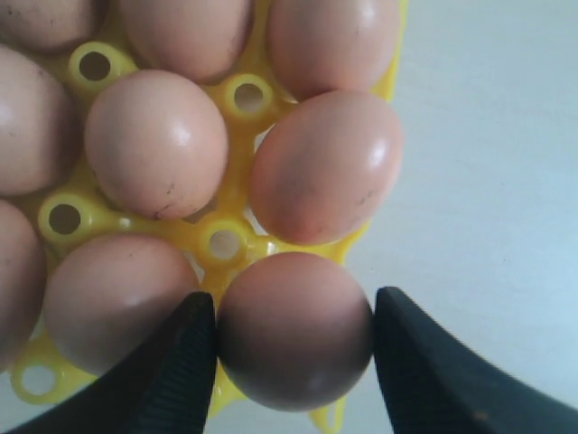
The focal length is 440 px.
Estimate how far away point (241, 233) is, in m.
0.140
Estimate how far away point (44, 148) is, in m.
0.128
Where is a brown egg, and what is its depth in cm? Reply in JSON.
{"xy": [328, 163], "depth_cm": 12.4}
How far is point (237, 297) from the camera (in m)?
0.112
